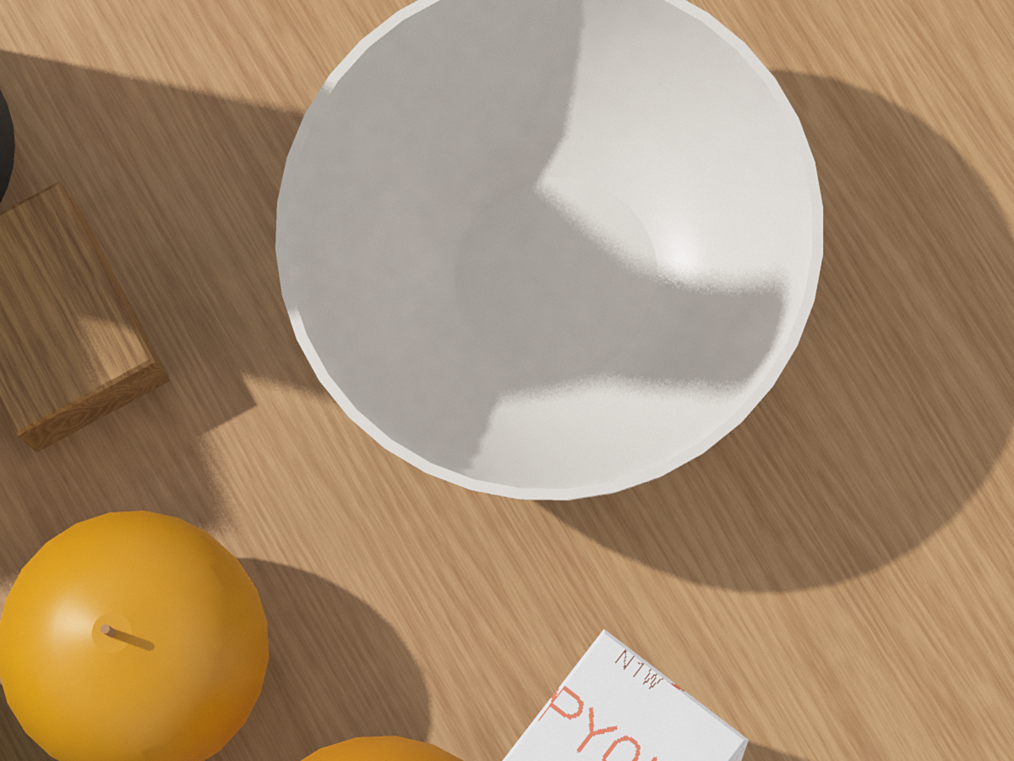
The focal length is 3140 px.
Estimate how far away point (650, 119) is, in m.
0.923
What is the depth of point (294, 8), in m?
0.952
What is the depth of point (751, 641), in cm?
90.9
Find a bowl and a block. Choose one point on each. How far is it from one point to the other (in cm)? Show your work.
Bowl: pixel (549, 239), depth ≈ 93.0 cm
Block: pixel (64, 324), depth ≈ 90.5 cm
Gap across the image ≈ 14.2 cm
Depth gap = 93.0 - 90.5 = 2.5 cm
Total distance = √(gap across the image² + depth gap²) = √(14.2² + 2.5²) = 14.4 cm
